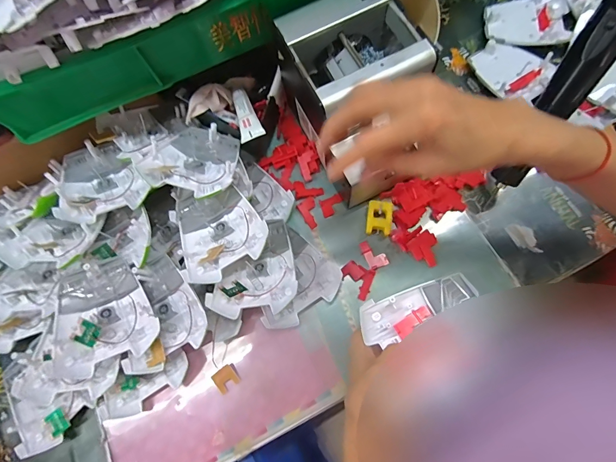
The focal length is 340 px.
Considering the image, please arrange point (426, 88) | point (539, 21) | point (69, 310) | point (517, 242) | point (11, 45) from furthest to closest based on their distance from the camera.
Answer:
point (539, 21)
point (517, 242)
point (69, 310)
point (11, 45)
point (426, 88)

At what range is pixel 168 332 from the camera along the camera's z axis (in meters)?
0.37

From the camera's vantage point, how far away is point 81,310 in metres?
0.36

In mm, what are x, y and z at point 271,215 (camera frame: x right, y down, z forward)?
(-46, -20, 427)

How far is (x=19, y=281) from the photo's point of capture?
40.1cm

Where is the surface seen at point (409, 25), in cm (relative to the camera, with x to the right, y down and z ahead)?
(10.1, -20.5, 33.1)

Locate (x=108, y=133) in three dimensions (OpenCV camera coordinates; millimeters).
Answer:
(-253, -125, 432)

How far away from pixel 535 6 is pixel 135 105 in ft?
1.85

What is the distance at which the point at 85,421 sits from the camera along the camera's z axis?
1.296 feet

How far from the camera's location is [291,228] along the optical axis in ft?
1.39

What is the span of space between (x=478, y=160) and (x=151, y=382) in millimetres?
395

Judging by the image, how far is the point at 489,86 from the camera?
439 mm

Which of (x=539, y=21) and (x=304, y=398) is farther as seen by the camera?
(x=539, y=21)

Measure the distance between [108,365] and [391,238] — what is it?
0.34m

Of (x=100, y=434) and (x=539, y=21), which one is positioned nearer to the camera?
(x=100, y=434)

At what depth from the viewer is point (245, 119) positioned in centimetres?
40.4

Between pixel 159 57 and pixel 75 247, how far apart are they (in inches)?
8.87

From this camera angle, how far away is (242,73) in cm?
45.5

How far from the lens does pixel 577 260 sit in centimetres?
39.7

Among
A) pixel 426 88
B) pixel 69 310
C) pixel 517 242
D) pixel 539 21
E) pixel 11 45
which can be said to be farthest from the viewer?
pixel 539 21

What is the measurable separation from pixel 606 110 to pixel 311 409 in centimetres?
50.2

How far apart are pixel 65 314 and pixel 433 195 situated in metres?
0.43

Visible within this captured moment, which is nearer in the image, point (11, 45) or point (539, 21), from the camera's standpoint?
point (11, 45)
